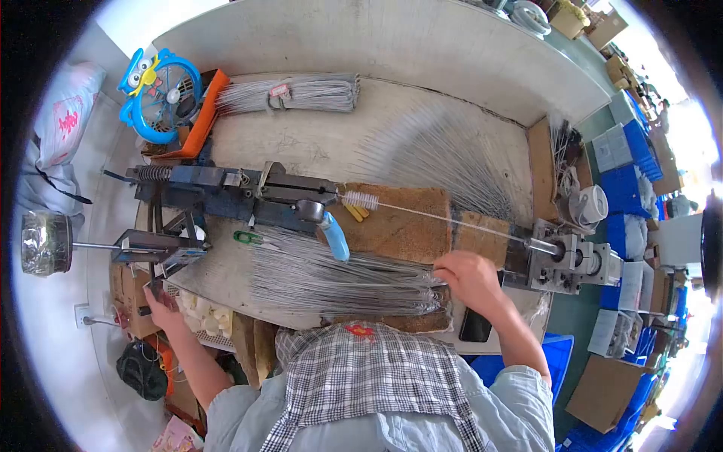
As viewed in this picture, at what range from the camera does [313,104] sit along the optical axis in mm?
433

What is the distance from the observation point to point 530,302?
0.462 m

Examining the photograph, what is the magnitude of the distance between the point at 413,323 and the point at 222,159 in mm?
559

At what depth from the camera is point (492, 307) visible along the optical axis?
0.943 feet

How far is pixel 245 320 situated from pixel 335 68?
0.708 meters

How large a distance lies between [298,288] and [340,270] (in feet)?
0.306

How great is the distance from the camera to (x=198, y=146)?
1.323 feet

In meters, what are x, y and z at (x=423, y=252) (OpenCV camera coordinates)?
(0.100, 0.015, 0.396)

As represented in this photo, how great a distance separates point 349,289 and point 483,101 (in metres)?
0.575

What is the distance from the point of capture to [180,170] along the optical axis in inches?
11.36

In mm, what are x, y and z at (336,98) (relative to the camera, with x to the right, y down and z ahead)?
(-64, -305, 411)

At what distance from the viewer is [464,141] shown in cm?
45.7

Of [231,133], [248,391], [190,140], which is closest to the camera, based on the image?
[248,391]

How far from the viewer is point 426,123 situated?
42.9 cm

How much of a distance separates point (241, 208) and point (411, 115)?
0.391 metres

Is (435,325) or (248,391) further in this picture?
(435,325)

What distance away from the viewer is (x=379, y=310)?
42.3 centimetres

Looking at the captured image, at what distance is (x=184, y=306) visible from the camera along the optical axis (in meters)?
0.600

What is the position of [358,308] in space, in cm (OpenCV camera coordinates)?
(-1.6, 12.0, 42.4)

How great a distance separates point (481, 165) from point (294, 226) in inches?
16.83

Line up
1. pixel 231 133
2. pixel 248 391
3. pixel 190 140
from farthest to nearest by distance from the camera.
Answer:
pixel 231 133, pixel 190 140, pixel 248 391

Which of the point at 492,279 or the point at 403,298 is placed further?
the point at 403,298
